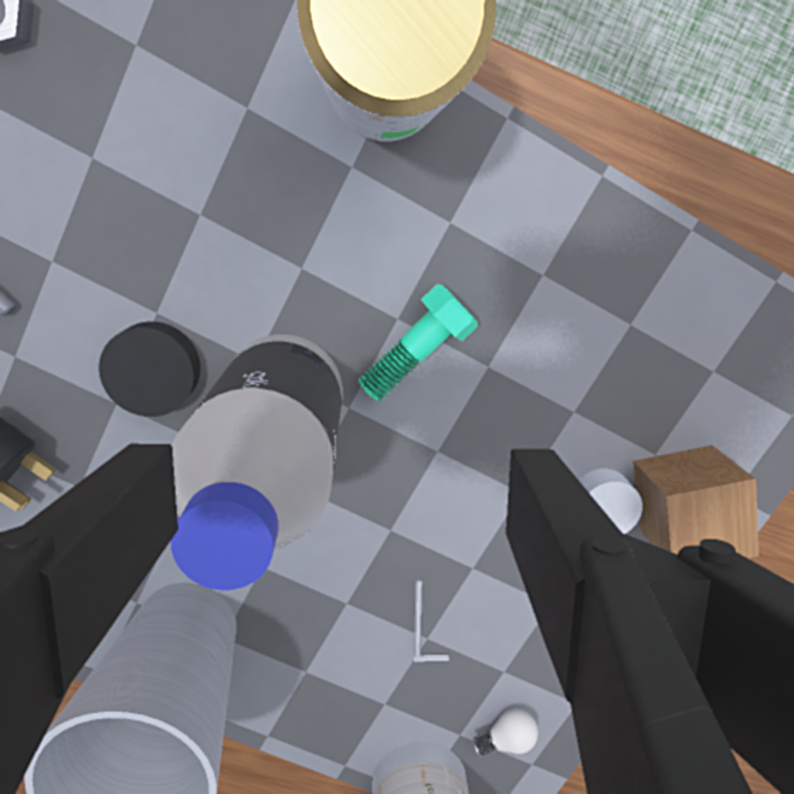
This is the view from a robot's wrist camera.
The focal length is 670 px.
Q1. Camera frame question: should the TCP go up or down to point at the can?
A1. up

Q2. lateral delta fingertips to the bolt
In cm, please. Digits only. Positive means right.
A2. 2.4

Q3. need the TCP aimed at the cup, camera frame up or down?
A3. down

